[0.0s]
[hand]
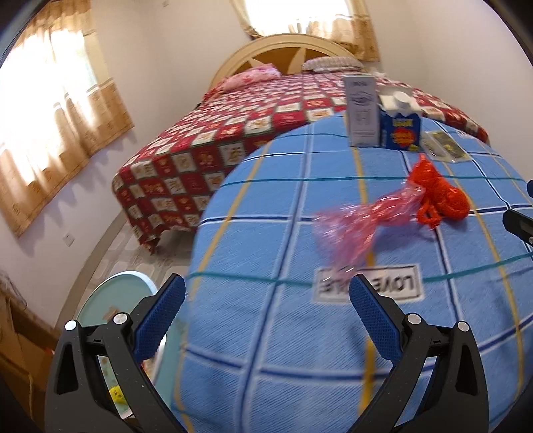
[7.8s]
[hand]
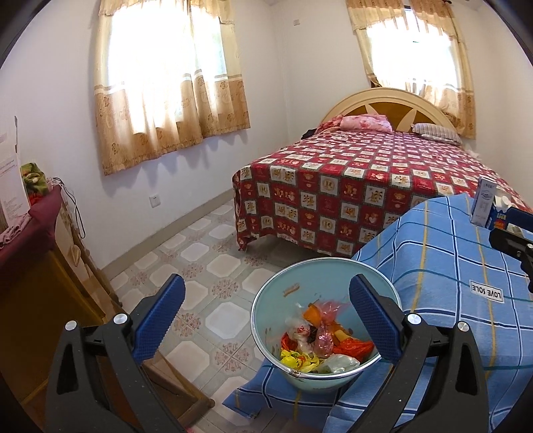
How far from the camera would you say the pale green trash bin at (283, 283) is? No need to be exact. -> 35 cm
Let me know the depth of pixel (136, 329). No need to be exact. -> 6 cm
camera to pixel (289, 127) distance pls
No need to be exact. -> 285 cm
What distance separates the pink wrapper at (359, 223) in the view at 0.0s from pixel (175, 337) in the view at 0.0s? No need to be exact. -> 21 cm
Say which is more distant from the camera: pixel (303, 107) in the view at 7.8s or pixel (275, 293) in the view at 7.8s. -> pixel (303, 107) in the view at 7.8s
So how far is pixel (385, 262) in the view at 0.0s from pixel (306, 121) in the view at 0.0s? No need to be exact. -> 49 cm
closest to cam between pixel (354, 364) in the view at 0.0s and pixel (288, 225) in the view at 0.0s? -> pixel (354, 364) in the view at 0.0s
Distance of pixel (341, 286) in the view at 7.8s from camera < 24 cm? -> no
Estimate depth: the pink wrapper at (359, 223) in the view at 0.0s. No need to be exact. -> 16 cm
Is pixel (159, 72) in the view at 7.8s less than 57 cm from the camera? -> no
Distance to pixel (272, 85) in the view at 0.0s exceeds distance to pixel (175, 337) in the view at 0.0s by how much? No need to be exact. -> 119 cm
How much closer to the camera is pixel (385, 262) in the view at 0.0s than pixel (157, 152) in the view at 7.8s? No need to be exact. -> 112 cm
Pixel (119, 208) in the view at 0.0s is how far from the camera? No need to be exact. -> 158 cm
